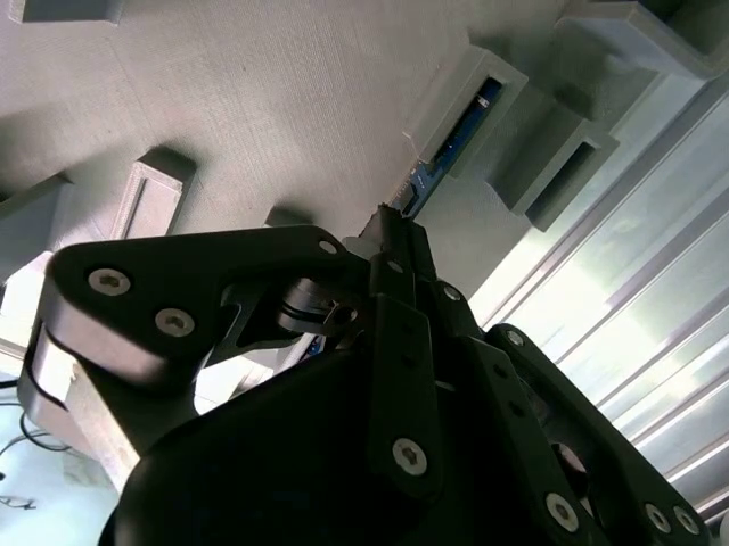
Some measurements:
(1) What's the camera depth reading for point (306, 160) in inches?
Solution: 6.3 inches
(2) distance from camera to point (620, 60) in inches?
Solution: 5.6 inches
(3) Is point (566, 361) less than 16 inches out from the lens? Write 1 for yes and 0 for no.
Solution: 1
